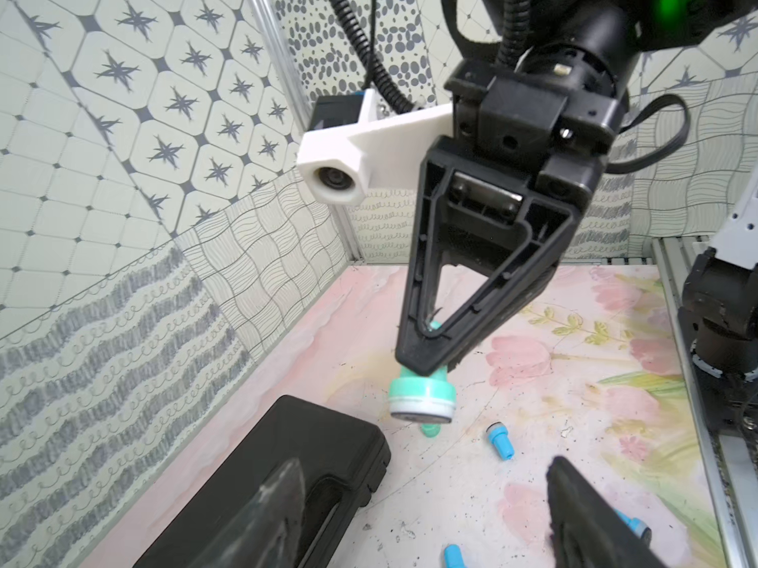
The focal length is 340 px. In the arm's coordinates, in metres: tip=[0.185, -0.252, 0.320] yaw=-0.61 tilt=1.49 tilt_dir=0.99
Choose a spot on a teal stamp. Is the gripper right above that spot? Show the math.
Teal stamp: at (421, 395)
Where the gripper would land: below the picture
Gap right in the picture: about -0.002 m
Gap up in the picture: about 0.029 m
Picture right, in the arm's axes = (cos(yaw), sin(yaw)) = (cos(-0.61), sin(-0.61)) = (0.820, -0.573)
Picture up, in the arm's axes = (-sin(yaw), cos(yaw)) = (0.573, 0.820)
Move = gap right * picture right + gap up * picture up = -0.002 * (0.820, -0.573) + 0.029 * (0.573, 0.820) = (0.015, 0.025) m
Goal = tip + move = (0.185, -0.252) + (0.015, 0.025) = (0.200, -0.227) m
Length of the move = sqrt(0.015^2 + 0.025^2) = 0.029 m
Lined up (within 0.02 m)? 0.029 >= 0.02, so no
